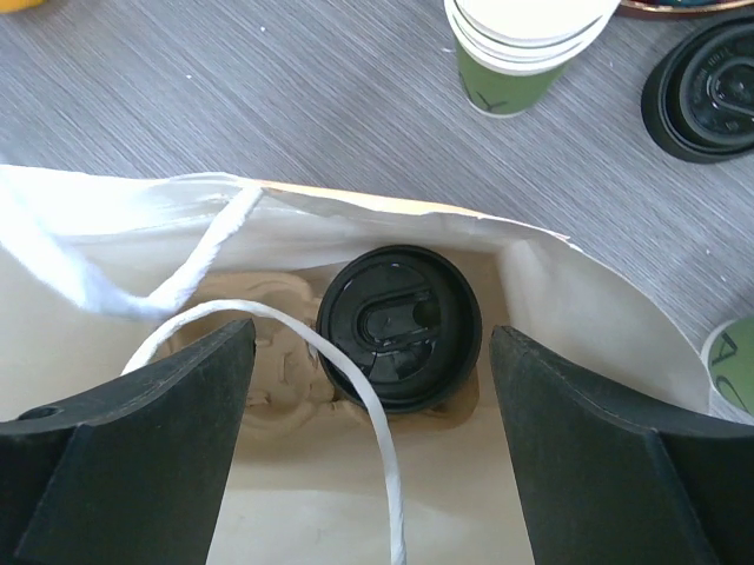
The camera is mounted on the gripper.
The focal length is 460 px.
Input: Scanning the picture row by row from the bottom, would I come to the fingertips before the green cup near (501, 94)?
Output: yes
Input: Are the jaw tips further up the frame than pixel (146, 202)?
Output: no
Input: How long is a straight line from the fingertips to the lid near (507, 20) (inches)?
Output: 6.4in
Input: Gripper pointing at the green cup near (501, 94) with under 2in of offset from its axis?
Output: no
